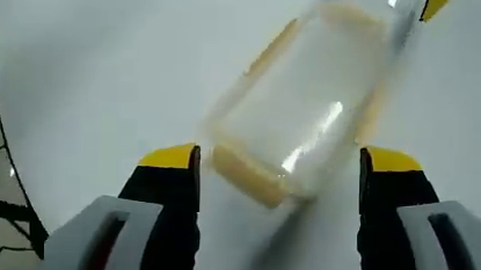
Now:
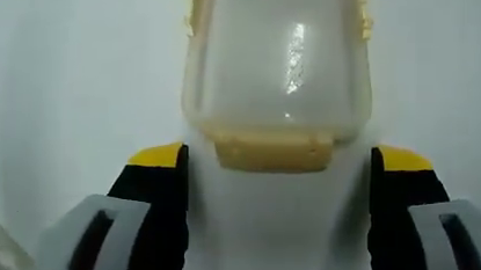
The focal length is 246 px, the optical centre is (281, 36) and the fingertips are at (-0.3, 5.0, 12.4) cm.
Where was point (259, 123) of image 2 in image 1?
[253, 153]
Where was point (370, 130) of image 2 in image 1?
[325, 200]
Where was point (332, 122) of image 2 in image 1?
[300, 178]
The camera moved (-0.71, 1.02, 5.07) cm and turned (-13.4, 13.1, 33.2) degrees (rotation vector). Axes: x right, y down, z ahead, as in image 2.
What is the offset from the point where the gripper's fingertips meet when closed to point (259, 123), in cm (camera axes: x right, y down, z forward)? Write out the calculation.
Same point in image 1: (253, 153)
Lens distortion: too large to triangulate
Depth by eye ≈ 13.8 cm
Right of the camera ≈ -1.3 cm
Down from the camera ≈ 5.1 cm
Offset = (right, down, depth) − fingertips = (-1.3, 5.1, 13.8) − (-0.3, 5.0, 12.4) = (-1.0, 0.1, 1.4) cm
Would closing now pinch that exact spot? maybe
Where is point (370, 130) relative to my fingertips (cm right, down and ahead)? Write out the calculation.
Same point in image 1: (325, 200)
Lens distortion: too large to triangulate
Depth by eye ≈ 13.5 cm
Right of the camera ≈ 5.4 cm
Down from the camera ≈ 5.7 cm
Offset = (right, down, depth) − fingertips = (5.4, 5.7, 13.5) − (-0.3, 5.0, 12.4) = (5.7, 0.7, 1.1) cm
Would closing now pinch that exact spot? no
